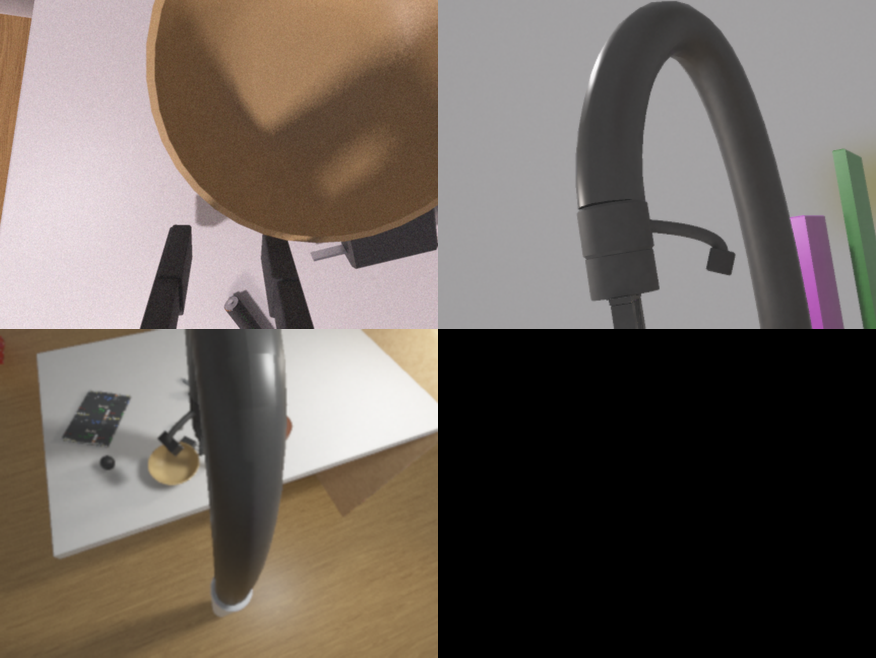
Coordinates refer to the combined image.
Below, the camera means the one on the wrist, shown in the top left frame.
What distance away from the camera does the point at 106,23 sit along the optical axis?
0.142m

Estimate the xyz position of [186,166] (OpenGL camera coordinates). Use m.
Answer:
(-0.013, -0.001, -0.124)

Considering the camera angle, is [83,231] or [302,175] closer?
[302,175]

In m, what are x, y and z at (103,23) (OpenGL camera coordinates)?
(-0.052, 0.063, -0.142)

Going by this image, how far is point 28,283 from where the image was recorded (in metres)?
0.195

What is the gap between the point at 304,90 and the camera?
0.482ft

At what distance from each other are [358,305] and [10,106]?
1.092 meters

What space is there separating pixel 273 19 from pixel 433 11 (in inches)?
2.46

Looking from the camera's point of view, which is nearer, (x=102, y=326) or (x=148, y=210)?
(x=148, y=210)

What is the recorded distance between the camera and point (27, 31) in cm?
89.0

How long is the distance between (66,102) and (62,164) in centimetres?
3.4

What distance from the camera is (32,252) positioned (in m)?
0.187

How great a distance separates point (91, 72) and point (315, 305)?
0.604ft

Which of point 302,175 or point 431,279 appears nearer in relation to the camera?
point 302,175

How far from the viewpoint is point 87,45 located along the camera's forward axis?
0.478 feet

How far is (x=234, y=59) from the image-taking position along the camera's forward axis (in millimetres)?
142

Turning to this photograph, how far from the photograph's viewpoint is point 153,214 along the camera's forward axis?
0.577 feet

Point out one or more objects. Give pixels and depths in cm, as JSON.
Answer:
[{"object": "battery", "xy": [240, 313], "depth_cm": 18.7}, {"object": "bowl", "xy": [300, 110], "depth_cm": 15.0}, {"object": "plug", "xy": [387, 243], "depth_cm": 15.9}]
